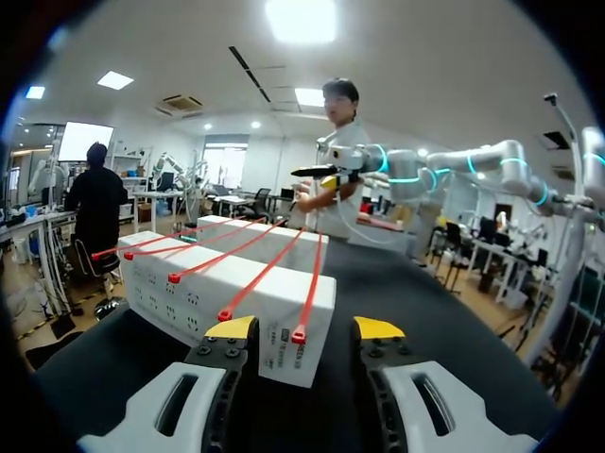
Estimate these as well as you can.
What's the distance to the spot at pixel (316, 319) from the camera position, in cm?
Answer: 14.5
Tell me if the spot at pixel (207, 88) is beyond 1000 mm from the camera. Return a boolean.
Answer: True
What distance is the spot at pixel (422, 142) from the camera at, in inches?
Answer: 146.3
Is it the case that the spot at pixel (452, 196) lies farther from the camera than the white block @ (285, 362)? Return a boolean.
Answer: True
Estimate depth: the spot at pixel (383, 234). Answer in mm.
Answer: 1797
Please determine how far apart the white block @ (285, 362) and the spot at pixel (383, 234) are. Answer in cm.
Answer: 179.9
